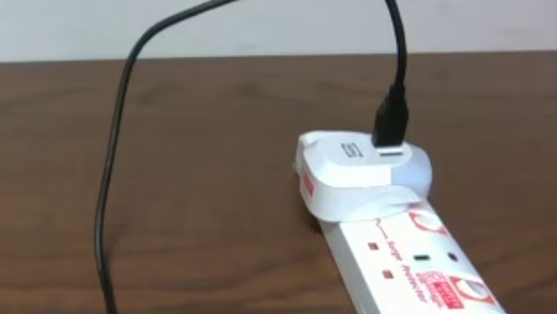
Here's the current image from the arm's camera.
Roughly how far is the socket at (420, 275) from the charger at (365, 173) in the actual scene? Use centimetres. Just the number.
6.1
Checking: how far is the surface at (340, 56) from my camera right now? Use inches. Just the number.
23.8
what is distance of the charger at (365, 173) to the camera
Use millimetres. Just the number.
326
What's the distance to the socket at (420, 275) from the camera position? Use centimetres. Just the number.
29.8
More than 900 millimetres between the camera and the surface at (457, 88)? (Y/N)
N
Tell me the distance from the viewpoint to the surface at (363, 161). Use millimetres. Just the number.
330
